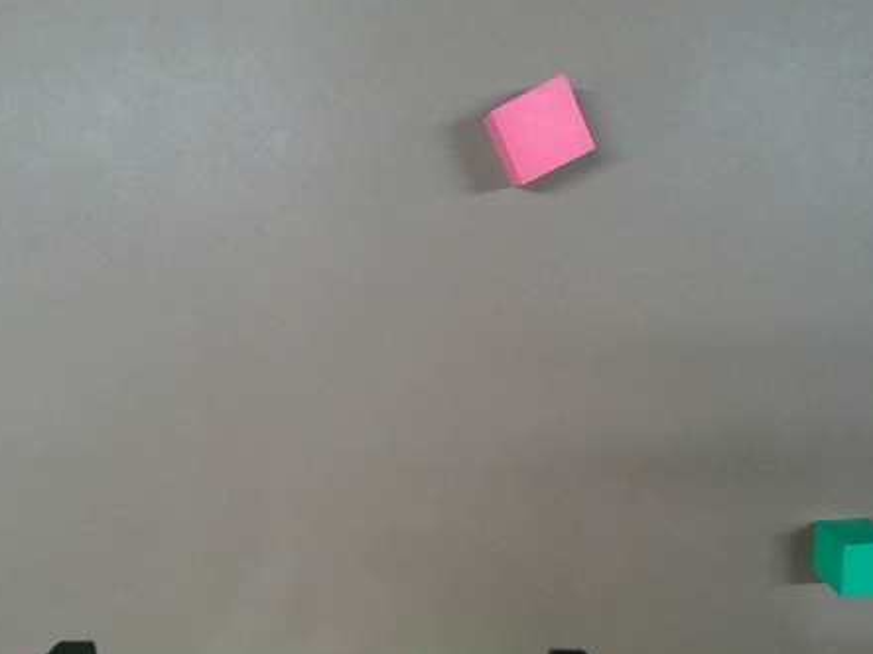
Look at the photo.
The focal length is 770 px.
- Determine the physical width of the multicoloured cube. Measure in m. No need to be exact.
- I don't see the multicoloured cube anywhere in the frame.
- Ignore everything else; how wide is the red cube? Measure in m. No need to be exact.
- I'd estimate 0.07 m.
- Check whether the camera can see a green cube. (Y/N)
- Y
